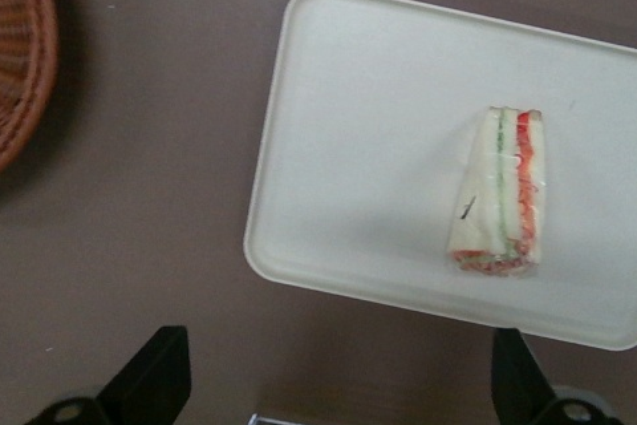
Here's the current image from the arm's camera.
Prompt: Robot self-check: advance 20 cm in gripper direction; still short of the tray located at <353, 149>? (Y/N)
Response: Y

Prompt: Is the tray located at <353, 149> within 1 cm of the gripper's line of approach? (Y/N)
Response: N

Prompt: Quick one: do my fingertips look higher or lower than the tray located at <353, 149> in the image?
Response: lower

